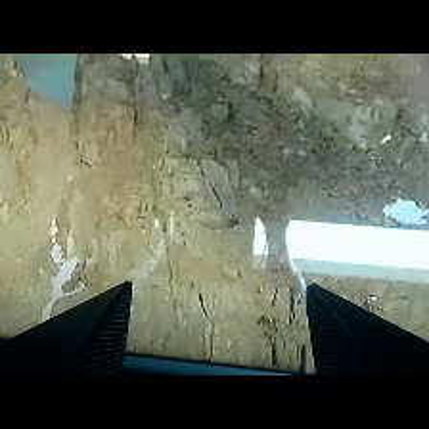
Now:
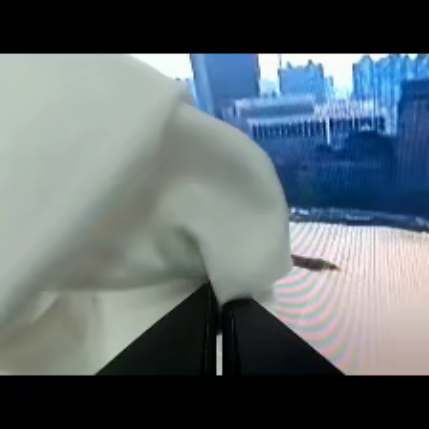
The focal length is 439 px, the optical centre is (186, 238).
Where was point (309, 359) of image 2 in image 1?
on the gripper
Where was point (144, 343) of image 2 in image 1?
on the gripper
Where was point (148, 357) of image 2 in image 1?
on the gripper
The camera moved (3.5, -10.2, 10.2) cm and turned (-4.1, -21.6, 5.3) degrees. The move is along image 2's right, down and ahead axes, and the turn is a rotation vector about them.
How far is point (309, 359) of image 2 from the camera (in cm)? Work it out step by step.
In image 1: it moves with the camera, so can't triangulate
Depth ≈ 11.0 cm
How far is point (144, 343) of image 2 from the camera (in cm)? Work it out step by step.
In image 1: it moves with the camera, so can't triangulate
Depth ≈ 11.9 cm
